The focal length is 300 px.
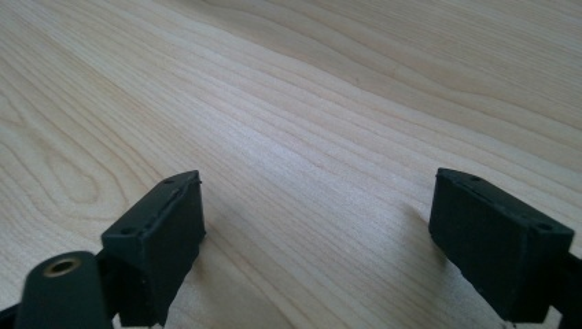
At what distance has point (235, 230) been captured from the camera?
4.01 inches

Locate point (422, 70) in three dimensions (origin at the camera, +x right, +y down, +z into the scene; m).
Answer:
(0.061, -0.044, 0.139)

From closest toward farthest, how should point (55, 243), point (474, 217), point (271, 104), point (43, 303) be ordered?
point (43, 303) < point (474, 217) < point (55, 243) < point (271, 104)

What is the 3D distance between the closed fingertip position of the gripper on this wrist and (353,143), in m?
0.023

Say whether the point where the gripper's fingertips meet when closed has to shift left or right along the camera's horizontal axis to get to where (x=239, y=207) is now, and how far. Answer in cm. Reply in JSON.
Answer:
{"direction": "left", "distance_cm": 2.7}

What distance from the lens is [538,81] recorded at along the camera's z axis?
13.5 centimetres

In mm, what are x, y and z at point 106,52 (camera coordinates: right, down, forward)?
(-90, -55, 145)

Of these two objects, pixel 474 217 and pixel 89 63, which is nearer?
pixel 474 217

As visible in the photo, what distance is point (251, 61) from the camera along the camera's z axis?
0.142m

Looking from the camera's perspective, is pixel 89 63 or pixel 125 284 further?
pixel 89 63

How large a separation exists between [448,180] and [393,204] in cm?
2.9

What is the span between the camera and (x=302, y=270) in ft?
0.313

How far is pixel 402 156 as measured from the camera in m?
0.116

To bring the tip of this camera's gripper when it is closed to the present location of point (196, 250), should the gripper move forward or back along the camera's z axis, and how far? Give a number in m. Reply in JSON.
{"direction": "back", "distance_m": 0.020}

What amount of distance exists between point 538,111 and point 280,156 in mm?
112

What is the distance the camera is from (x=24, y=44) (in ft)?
0.484

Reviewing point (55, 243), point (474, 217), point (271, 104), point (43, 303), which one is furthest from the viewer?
point (271, 104)

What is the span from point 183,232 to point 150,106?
7.7cm

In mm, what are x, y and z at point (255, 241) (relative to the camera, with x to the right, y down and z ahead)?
(-12, 26, 100)

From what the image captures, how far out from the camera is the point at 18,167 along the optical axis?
114mm

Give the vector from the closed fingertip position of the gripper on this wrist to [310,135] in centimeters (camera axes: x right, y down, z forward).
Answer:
(-0.1, -1.8, 0.9)

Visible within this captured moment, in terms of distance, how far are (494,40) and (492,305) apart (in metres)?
0.137

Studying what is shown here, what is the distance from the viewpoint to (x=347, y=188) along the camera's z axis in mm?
110

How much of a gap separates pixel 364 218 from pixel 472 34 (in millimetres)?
118

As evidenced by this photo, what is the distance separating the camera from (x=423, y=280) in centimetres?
9.4

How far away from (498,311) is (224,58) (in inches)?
5.43

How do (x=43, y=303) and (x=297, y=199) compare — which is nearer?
(x=43, y=303)
